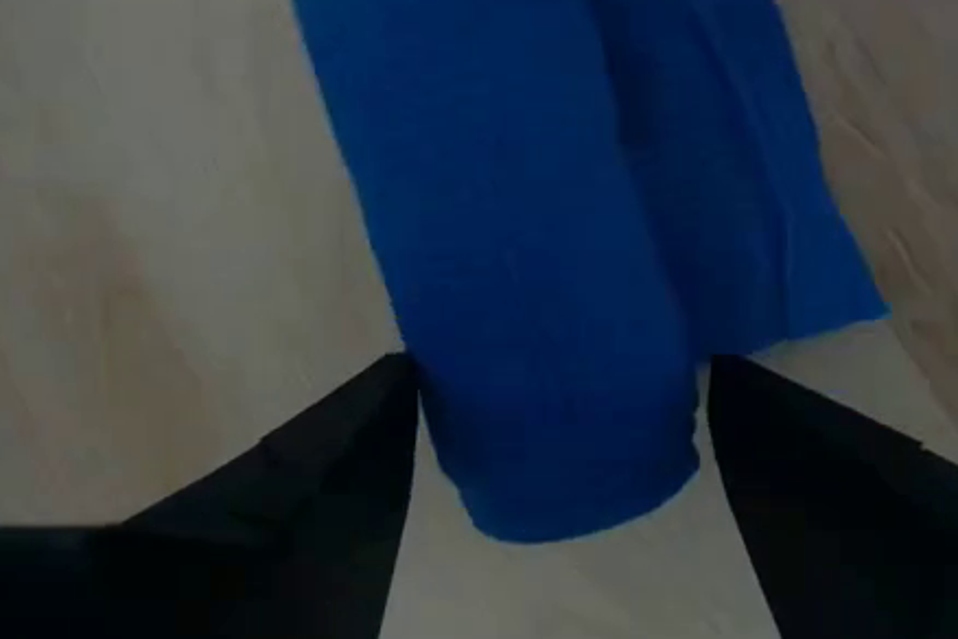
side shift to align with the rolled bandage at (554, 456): Left by 0.003 m
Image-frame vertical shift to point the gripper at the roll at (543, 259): Up
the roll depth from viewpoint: 0.093 m
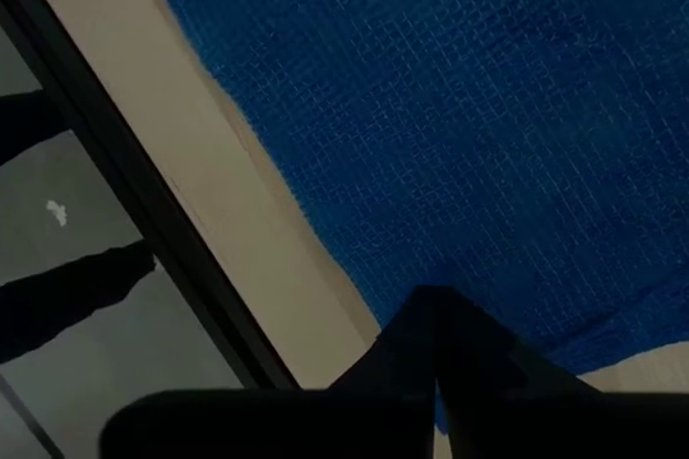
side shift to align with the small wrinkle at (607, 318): Right by 0.042 m
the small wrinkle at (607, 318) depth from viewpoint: 0.103 m
